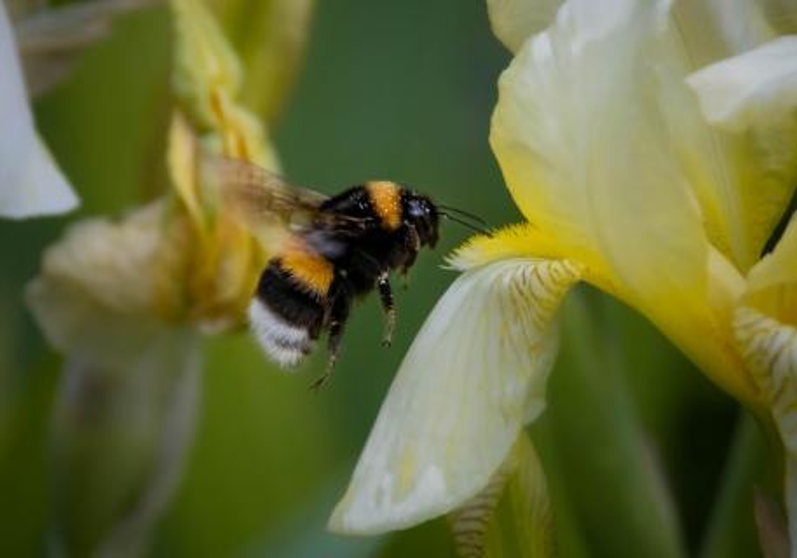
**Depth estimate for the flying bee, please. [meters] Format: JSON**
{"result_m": 0.246}

